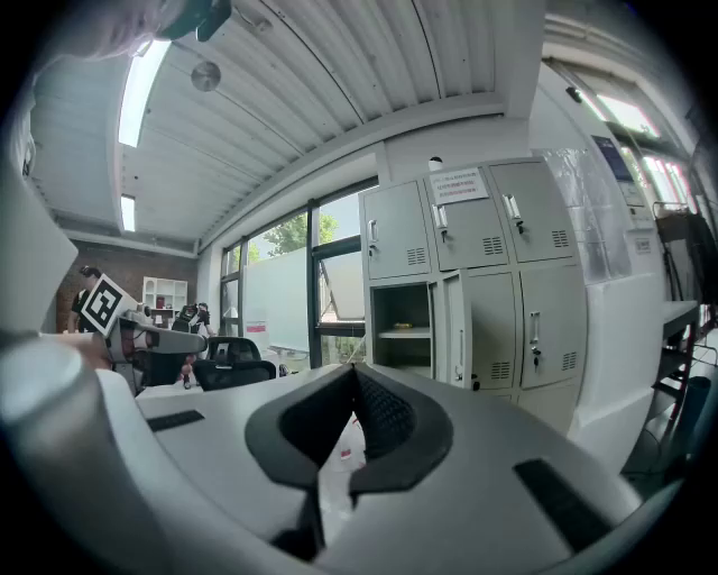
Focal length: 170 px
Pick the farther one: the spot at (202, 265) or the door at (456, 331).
The spot at (202, 265)
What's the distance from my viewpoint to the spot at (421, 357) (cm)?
About 94.5 cm
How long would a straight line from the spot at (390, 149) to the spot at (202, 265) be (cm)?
About 426.5 cm
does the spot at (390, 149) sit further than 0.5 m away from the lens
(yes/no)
Yes
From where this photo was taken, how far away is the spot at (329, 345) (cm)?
About 172.3 cm
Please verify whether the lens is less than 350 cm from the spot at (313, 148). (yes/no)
Yes
